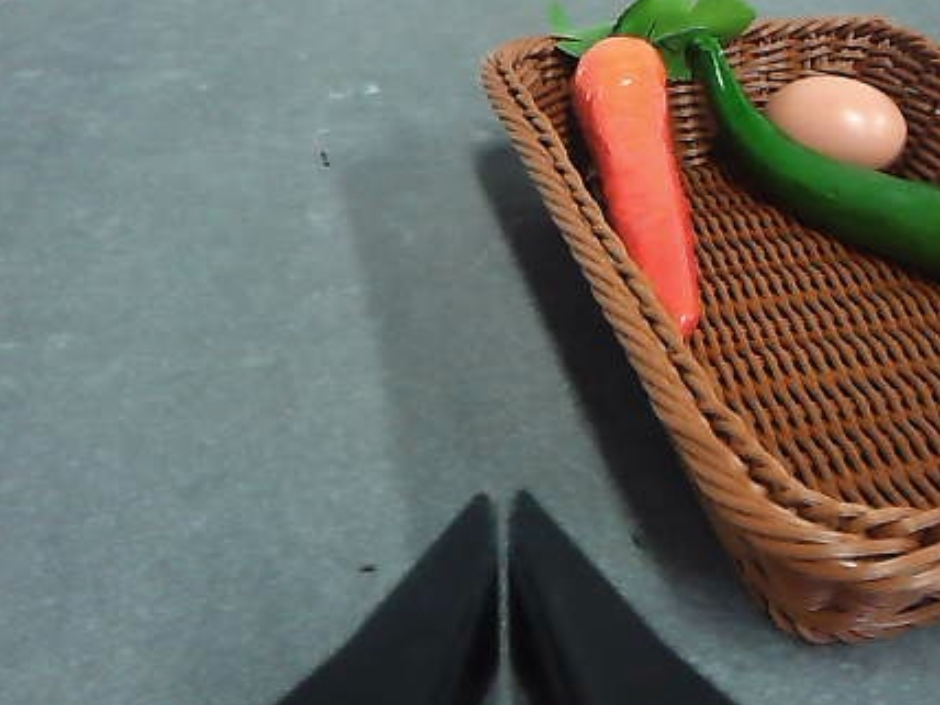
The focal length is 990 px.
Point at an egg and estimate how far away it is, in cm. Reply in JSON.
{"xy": [837, 117], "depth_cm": 40.7}
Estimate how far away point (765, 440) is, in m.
0.30
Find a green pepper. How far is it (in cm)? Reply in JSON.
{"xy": [862, 203], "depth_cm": 37.2}
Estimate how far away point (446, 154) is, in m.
0.48
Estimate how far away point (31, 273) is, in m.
0.39
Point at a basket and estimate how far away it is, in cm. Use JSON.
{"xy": [840, 413], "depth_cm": 30.7}
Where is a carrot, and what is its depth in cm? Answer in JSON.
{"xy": [642, 172], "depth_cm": 35.9}
